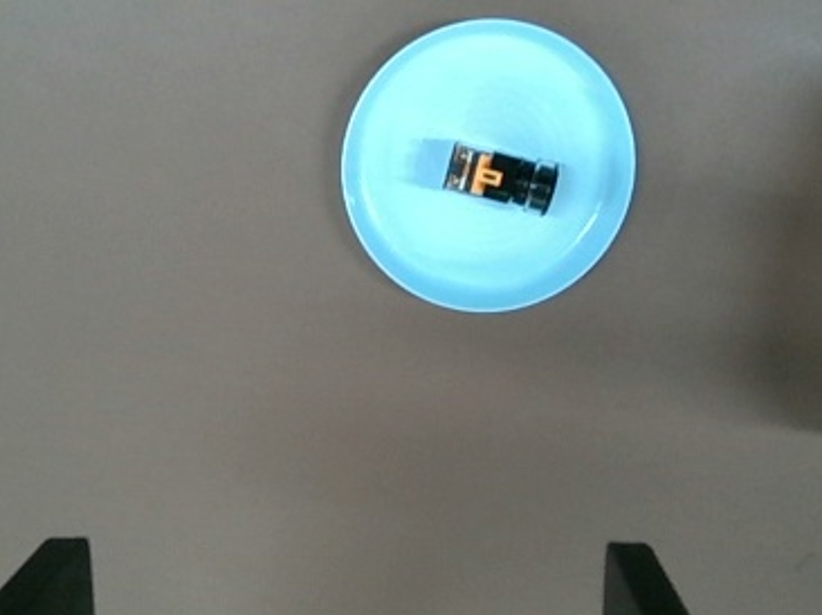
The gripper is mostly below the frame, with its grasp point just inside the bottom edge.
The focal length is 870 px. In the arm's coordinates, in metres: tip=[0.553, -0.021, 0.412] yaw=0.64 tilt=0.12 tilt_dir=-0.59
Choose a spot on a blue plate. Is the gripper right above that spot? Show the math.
Blue plate: pixel (501, 84)
Going straight down, the gripper lands at: (360, 232)
Gap right in the image ≈ 0.092 m
Gap up in the image ≈ 0.090 m
Image right, in the arm's axes = (cos(yaw), sin(yaw)) = (cos(0.64), sin(0.64)) = (0.802, 0.597)
Image up, in the arm's axes = (-sin(yaw), cos(yaw)) = (-0.597, 0.802)
Move = gap right · image right + gap up · image up = 0.092 · (0.802, 0.597) + 0.090 · (-0.597, 0.802) = (0.020, 0.127) m
Goal = tip + move = (0.553, -0.021) + (0.020, 0.127) = (0.573, 0.106) m
Length of the move = √(0.020² + 0.127²) = 0.129 m
Lined up (within 0.02 m)? 0.129 ≥ 0.02, so no
